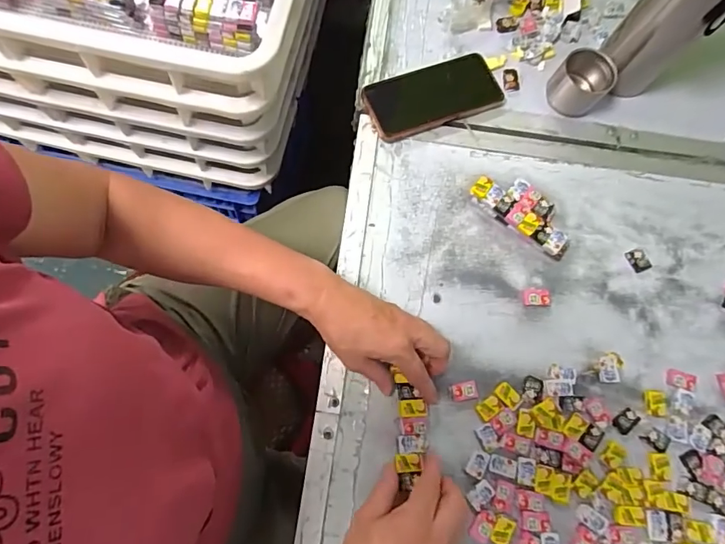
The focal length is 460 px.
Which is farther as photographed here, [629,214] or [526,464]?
[629,214]

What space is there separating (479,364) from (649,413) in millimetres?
177

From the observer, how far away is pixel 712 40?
0.63 metres

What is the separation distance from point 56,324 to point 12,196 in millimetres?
92

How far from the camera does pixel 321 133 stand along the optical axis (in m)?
1.45

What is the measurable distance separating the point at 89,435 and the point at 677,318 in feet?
1.89

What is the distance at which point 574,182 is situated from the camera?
1.887 ft

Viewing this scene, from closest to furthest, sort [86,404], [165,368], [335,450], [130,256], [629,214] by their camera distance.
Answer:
[86,404] → [165,368] → [130,256] → [335,450] → [629,214]

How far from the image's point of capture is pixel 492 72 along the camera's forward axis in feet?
1.98

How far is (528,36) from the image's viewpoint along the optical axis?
2.021 feet

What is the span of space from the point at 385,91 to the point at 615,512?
518 mm

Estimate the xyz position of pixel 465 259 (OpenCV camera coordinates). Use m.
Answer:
(0.115, -0.014, 0.534)

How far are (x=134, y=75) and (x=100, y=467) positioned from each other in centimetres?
45.6

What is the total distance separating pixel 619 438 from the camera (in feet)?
1.60

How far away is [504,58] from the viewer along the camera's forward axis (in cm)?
60.8

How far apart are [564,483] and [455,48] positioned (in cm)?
52.1

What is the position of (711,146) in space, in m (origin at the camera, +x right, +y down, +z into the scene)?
(0.422, -0.153, 0.599)

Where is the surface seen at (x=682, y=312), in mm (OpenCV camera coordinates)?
(352, 44, 541)

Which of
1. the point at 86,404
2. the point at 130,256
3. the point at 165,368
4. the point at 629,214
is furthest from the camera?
the point at 629,214

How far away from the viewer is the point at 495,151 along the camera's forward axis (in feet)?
1.89

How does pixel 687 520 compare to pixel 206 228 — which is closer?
pixel 206 228

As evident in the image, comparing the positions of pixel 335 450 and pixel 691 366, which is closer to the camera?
pixel 335 450

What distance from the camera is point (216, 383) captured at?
44.0cm
